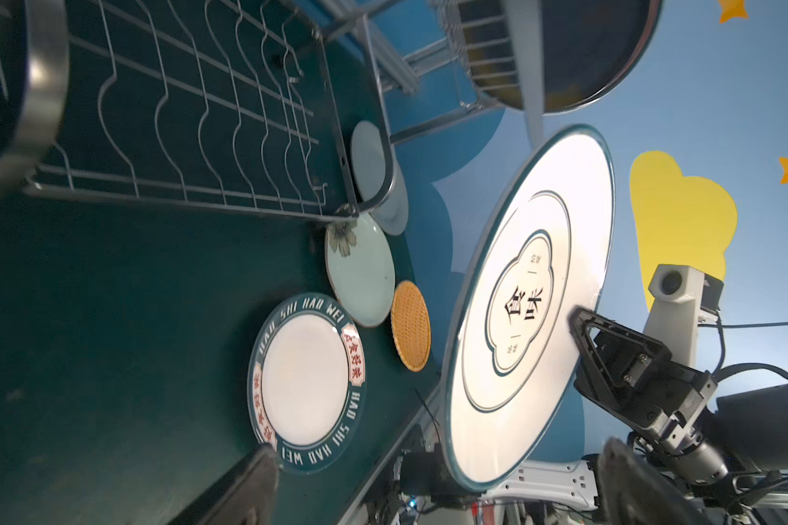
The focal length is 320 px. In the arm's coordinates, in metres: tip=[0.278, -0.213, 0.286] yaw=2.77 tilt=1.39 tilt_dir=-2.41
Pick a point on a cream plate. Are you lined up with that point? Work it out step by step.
Cream plate: at (538, 265)
Spot straight below the gripper: (3, 471)
Gap right in the image ≈ 0.080 m
Gap up in the image ≈ 0.102 m
Image right, in the arm's axes = (cos(yaw), sin(yaw)) = (cos(2.77), sin(2.77)) = (-0.932, 0.363)
Image up, in the arm's axes = (-sin(yaw), cos(yaw)) = (-0.363, -0.932)
Move = gap right * image right + gap up * image up = 0.080 * (-0.932, 0.363) + 0.102 * (-0.363, -0.932) = (-0.112, -0.066) m
Goal = tip + move = (0.278, -0.213) + (-0.112, -0.066) = (0.166, -0.279) m
Distance to move = sqrt((-0.112)^2 + (-0.066)^2) = 0.130 m
Lined up (within 0.02 m)? 0.130 >= 0.02, so no
